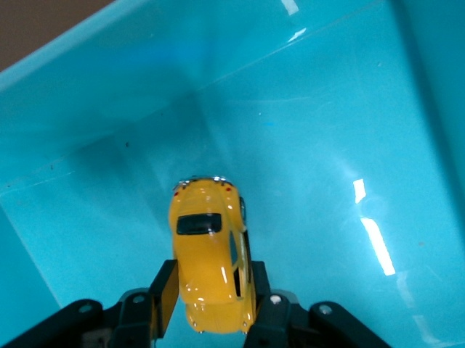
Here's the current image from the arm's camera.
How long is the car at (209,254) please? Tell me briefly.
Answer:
Around 8.5 centimetres long.
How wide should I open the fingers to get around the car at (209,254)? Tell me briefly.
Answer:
I'd estimate 3.9 centimetres.
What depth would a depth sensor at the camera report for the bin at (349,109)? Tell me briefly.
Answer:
16.4 centimetres, roughly.
